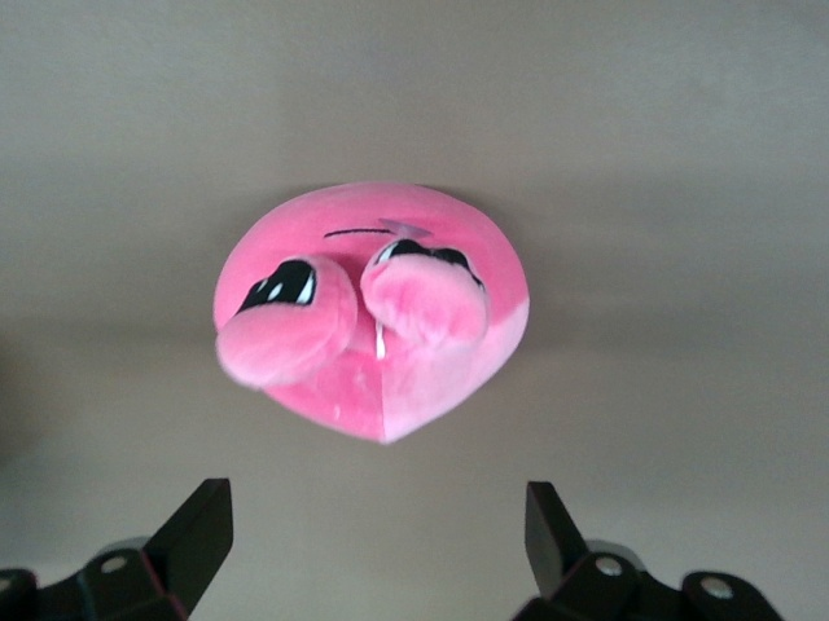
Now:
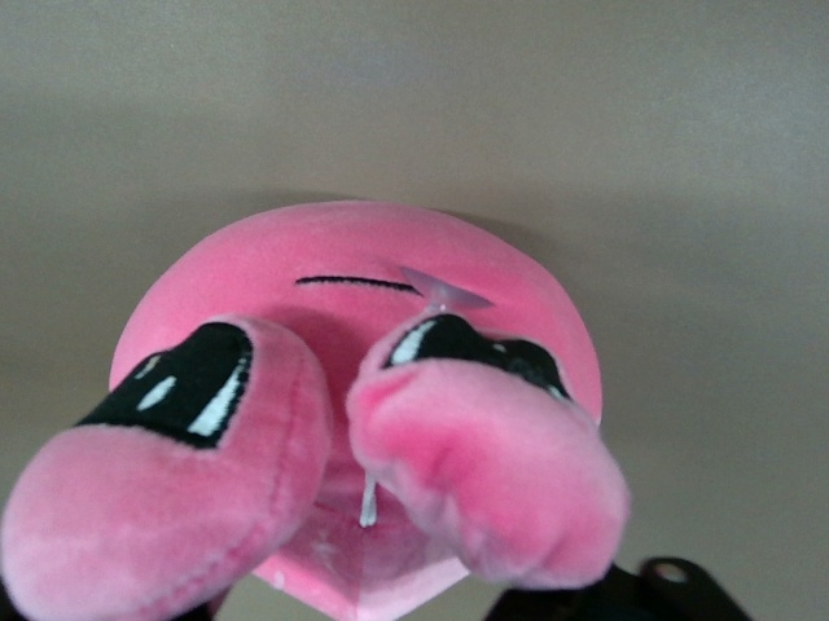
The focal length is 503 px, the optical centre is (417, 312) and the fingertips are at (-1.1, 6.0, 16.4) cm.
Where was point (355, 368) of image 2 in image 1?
[363, 273]
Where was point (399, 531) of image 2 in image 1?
[399, 360]
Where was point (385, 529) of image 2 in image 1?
[391, 360]
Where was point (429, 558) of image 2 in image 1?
[418, 376]
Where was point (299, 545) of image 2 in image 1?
[346, 384]
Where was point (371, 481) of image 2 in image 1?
[379, 328]
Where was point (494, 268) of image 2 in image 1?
[437, 214]
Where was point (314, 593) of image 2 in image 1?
[358, 414]
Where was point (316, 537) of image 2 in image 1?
[355, 373]
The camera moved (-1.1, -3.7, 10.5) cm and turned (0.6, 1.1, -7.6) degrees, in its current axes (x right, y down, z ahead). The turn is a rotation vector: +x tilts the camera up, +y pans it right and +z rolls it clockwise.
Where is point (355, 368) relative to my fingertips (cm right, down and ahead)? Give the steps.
Same point in image 1: (363, 273)
Lens distortion: small
Without the rotation = (363, 273) rotated by (-0.6, -1.1, 7.6) degrees = (359, 271)
Parallax in y = 271 - 368 = -97 px
Pixels from centre = 271 - 312 = -41 px
Depth = (focal length * move down - pixels from centre * move ahead) / parallax = (503 * (-3.7) - (-41) * 10.5) / (-97) = (-1861.1 - (-430.5)) / (-97) = -1430.6 / (-97) = 14.7 cm
Right of the camera = (x - centre x) * depth / focal length = (355 - 417) * 14.7 / 503 = -1.8 cm
Down from the camera = (y - centre y) * depth / focal length = (368 - 312) * 14.7 / 503 = 1.6 cm
From the fingertips = (right, down, depth) - fingertips = (-1.8, 1.6, 14.7) - (-1.1, 6.0, 16.4) = (-0.7, -4.4, -1.7) cm
Between the fingers? no
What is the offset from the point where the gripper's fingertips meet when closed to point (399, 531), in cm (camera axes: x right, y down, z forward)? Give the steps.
Same point in image 1: (399, 360)
Lens distortion: small
Without the rotation = (399, 360) rotated by (-0.6, -1.1, 7.6) degrees = (383, 362)
Parallax in y = 362 - 531 = -169 px
Pixels from centre = 362 - 312 = 50 px
Depth = (focal length * move down - pixels from centre * move ahead) / parallax = (503 * (-3.7) - 50 * 10.5) / (-169) = (-1861.1 - 525) / (-169) = -2386.1 / (-169) = 14.1 cm
Right of the camera = (x - centre x) * depth / focal length = (399 - 417) * 14.1 / 503 = -0.5 cm
Down from the camera = (y - centre y) * depth / focal length = (531 - 312) * 14.1 / 503 = 6.1 cm
From the fingertips = (right, down, depth) - fingertips = (-0.5, 6.1, 14.1) - (-1.1, 6.0, 16.4) = (0.6, 0.1, -2.3) cm
Between the fingers? yes
